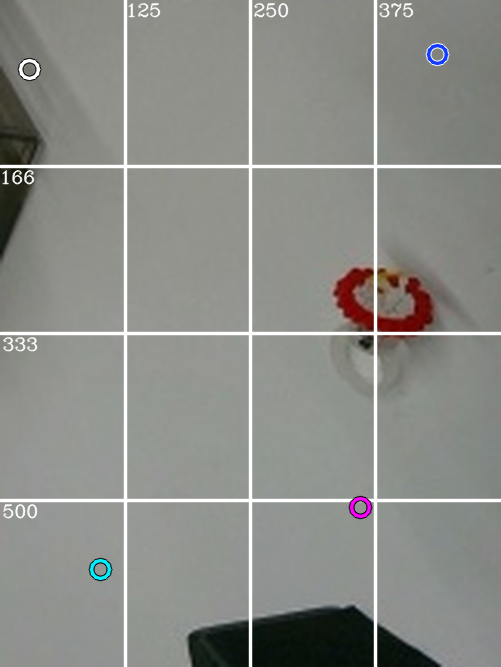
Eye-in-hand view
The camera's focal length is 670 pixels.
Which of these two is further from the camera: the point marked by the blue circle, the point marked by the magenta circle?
The point marked by the magenta circle lies farther out.
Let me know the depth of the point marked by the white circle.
Close to 0.301 metres.
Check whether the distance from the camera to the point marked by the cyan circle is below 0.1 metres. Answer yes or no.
no
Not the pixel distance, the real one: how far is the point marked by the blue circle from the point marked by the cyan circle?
It's about 0.241 metres.
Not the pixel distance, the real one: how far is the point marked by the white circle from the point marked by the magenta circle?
It's about 0.241 metres.
